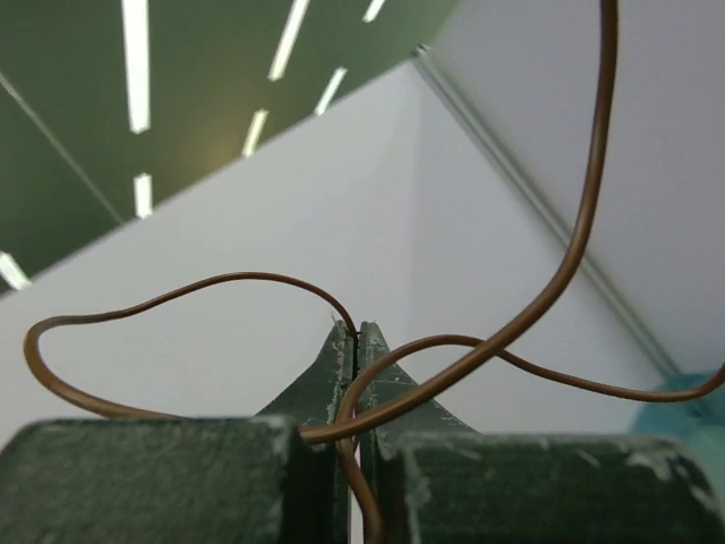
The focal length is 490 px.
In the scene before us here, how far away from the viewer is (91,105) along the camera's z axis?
2.319 meters

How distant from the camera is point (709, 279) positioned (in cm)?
85.6

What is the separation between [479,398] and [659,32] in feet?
2.060

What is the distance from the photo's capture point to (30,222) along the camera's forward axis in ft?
8.178

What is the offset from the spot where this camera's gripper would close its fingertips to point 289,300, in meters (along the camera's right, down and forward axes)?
(-0.115, 0.026, 0.628)

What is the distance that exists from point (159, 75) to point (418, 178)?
2.058 metres

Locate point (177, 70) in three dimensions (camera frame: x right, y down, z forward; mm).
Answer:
(-950, -1031, 2483)

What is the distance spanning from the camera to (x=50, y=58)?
6.795 ft

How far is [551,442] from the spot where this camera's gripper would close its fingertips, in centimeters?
11.5

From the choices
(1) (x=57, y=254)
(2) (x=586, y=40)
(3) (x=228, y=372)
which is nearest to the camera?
(3) (x=228, y=372)

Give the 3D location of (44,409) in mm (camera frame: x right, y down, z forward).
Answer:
(-408, 176, 617)

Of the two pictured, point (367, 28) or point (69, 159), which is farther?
point (367, 28)

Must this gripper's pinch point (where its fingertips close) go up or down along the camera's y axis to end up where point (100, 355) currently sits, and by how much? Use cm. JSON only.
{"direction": "down", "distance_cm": 9.4}

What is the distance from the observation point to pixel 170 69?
8.047ft

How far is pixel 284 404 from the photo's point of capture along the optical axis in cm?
9.0

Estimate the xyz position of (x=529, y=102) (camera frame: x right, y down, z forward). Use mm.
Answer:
(306, -311, 897)

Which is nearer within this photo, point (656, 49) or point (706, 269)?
point (656, 49)

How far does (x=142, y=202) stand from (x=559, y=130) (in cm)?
263.9

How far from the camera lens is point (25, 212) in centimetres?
244.3

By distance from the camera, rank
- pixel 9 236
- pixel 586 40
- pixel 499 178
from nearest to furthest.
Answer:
1. pixel 586 40
2. pixel 499 178
3. pixel 9 236

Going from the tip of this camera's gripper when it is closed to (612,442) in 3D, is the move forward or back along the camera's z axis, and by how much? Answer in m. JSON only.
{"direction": "back", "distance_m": 0.114}

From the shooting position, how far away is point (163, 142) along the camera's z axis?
2729 millimetres

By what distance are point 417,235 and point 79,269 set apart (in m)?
0.540

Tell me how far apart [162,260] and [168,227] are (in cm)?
5.2

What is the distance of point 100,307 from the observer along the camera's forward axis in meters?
0.667

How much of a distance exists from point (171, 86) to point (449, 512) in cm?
285.9

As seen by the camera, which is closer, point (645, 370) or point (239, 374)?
point (239, 374)
